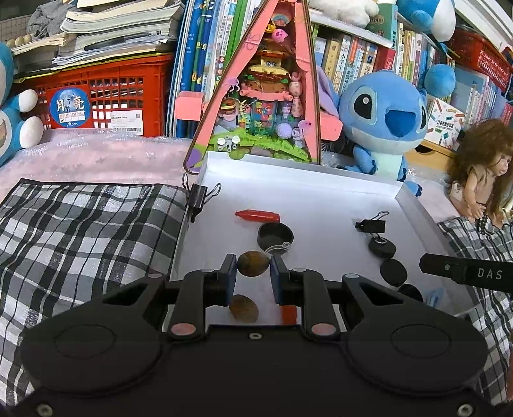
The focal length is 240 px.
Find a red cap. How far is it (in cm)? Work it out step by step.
Pixel: (256, 215)
Opposite edges: (235, 214), (279, 218)
Span in pixels = √((279 - 235)² + (218 - 214)²) = 44 px
Physical span ≈ 4.5 cm
Distance = focal length × physical span / span in pixels = 240 × 4.5 / 44 = 24.5 cm
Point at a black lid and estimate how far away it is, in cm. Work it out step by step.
Pixel: (275, 237)
Opposite edges: (257, 238), (293, 238)
Span in pixels = 293 - 257 = 36 px
Physical span ≈ 3.5 cm
Distance = focal length × physical span / span in pixels = 240 × 3.5 / 36 = 23.3 cm
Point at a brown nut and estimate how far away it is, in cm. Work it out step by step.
Pixel: (252, 263)
Opposite edges: (253, 250), (253, 276)
Span in pixels = 276 - 250 = 26 px
Physical span ≈ 1.7 cm
Distance = focal length × physical span / span in pixels = 240 × 1.7 / 26 = 15.7 cm
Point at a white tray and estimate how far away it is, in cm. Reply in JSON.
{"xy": [413, 205], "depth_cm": 29.7}
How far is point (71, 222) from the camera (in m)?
0.20
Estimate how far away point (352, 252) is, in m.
0.23
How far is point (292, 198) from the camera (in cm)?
28.5
